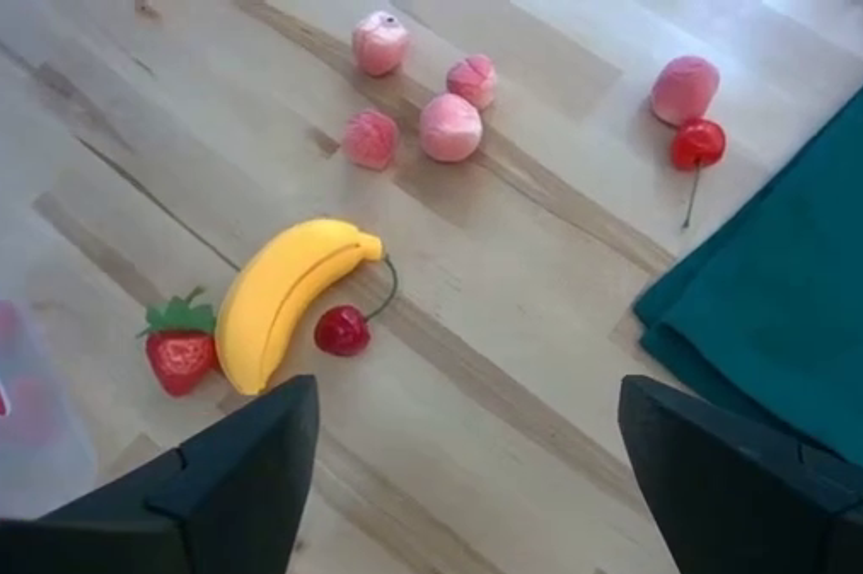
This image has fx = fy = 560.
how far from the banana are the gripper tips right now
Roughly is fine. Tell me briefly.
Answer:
The fingertips are 164 millimetres from the banana.
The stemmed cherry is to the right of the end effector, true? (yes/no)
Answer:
No.
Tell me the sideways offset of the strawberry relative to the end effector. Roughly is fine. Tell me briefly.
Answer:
My estimate is 124 millimetres to the left.
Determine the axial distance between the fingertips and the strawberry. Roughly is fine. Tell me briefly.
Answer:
I'd say 130 millimetres.
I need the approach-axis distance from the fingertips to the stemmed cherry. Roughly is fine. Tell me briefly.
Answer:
141 millimetres from the fingertips.
